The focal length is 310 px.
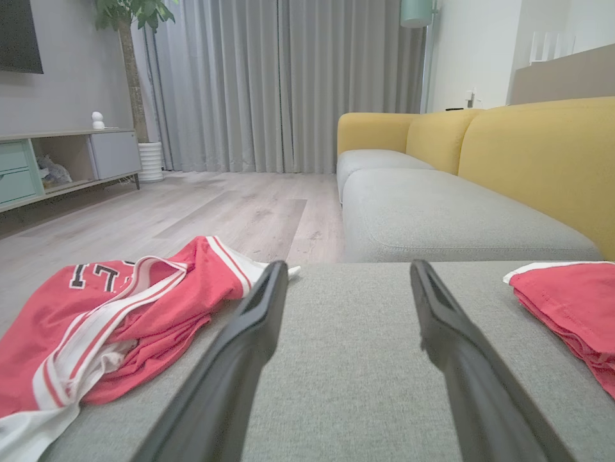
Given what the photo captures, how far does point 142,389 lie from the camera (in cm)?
25.6

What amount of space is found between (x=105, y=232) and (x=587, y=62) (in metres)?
2.401

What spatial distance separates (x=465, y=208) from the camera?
31.01 inches

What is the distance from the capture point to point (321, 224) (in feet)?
6.148

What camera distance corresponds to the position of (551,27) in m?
1.487

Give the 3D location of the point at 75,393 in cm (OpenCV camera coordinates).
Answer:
(-16.8, 11.8, 23.6)

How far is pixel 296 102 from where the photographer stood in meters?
3.570

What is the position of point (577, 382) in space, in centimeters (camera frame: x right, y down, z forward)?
(21.9, 12.3, 21.8)

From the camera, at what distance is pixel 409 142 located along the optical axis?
103.21 inches

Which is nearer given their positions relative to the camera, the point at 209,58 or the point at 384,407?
the point at 384,407

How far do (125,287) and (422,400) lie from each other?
12.09 inches

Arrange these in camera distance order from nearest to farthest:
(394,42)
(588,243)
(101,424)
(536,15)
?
(101,424), (588,243), (536,15), (394,42)

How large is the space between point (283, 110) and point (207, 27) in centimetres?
109.8

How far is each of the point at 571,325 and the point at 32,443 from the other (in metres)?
0.419

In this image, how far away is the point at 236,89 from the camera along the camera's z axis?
357.0 centimetres

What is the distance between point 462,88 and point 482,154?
126.1 cm

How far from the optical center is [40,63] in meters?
2.202

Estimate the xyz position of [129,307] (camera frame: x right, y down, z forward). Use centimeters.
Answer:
(-16.0, 7.0, 29.9)

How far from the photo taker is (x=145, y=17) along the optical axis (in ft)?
8.884

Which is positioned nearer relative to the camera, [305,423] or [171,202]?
[305,423]

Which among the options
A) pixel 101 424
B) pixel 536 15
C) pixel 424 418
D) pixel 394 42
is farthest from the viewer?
pixel 394 42

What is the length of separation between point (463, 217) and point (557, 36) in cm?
156.5

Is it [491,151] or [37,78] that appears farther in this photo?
[37,78]
